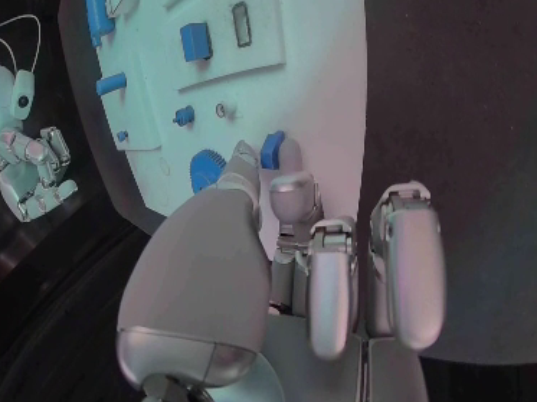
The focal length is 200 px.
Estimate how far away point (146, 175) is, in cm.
30.6
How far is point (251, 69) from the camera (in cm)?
14.1
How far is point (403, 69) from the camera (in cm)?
9.1
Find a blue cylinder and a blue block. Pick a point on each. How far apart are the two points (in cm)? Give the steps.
Blue cylinder: at (117, 82), depth ≈ 18.9 cm
Blue block: at (196, 36), depth ≈ 12.4 cm
Offset across the image ≈ 13.0 cm
Depth offset = 18.9 - 12.4 = 6.5 cm
Total distance = √(offset across the image² + depth offset²) = √(13.0² + 6.5²) = 14.5 cm
